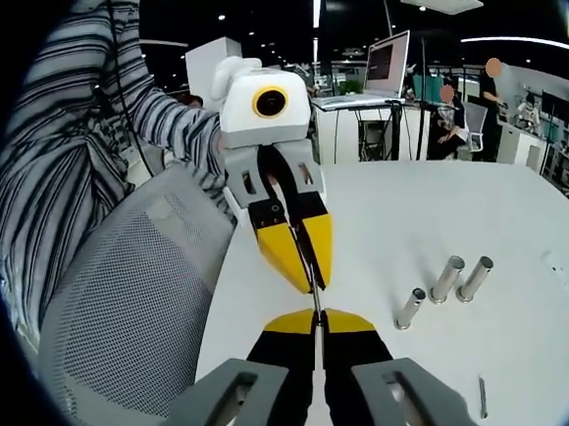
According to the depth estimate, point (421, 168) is 47 centimetres from the camera.
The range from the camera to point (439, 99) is 115 centimetres.
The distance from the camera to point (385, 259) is 26 centimetres.
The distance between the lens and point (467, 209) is 30 centimetres.
